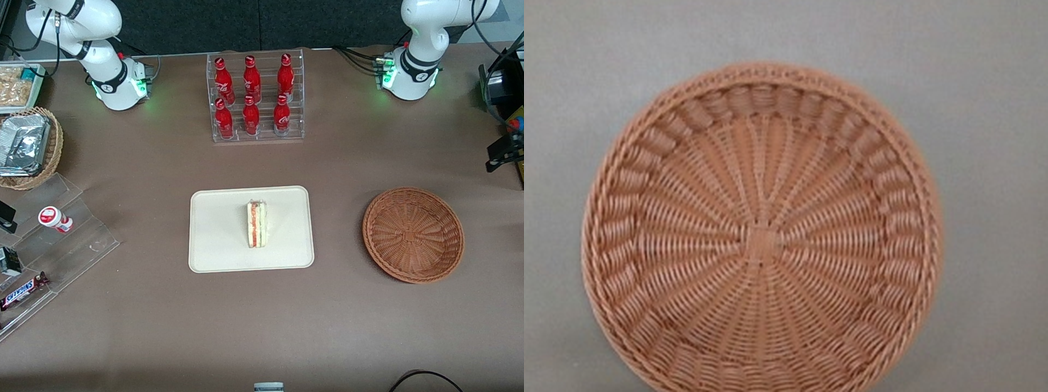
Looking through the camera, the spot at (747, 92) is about 53.9 centimetres away.
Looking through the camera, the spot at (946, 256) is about 60.5 centimetres away.
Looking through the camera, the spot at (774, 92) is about 54.3 centimetres away.
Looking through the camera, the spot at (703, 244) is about 56.9 centimetres away.
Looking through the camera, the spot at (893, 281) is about 56.6 centimetres away.
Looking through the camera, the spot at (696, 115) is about 54.4 centimetres away.
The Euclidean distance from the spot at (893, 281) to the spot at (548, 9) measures 37.5 centimetres.
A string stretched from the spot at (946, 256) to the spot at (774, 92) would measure 21.8 centimetres.
